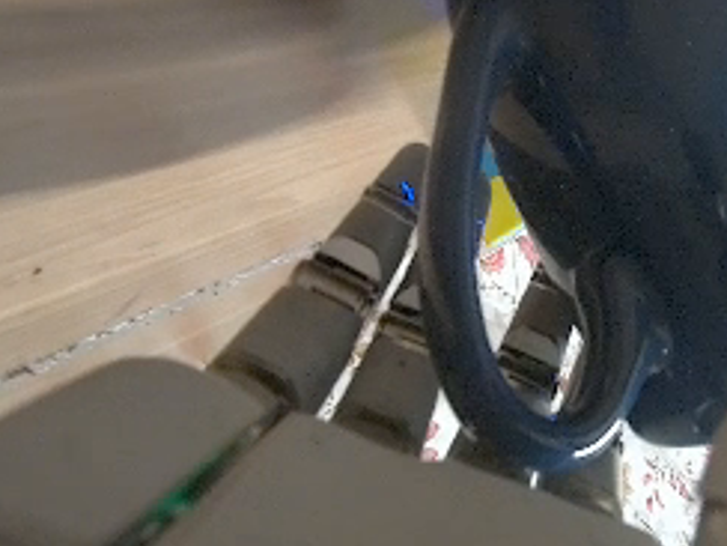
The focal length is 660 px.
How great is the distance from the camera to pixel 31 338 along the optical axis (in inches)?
9.11

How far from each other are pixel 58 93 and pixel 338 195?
16.4 cm

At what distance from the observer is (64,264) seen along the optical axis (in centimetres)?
18.7

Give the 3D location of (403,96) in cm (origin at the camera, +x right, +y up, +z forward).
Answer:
(1.4, 4.9, 20.5)

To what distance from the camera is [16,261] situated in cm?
16.9

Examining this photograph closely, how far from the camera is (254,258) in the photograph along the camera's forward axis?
303 mm

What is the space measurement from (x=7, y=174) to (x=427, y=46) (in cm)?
9.6

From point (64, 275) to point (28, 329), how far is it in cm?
3.5

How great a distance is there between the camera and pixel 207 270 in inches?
10.88

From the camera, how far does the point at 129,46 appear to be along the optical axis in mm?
112

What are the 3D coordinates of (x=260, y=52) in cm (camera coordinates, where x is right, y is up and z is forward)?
(-1.7, 3.8, 13.4)

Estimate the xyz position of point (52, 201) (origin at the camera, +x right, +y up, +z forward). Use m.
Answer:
(-0.057, 0.012, 0.149)

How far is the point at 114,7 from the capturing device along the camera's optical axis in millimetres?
102

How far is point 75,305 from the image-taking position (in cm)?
22.4

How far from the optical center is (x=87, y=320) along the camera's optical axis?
0.25 meters
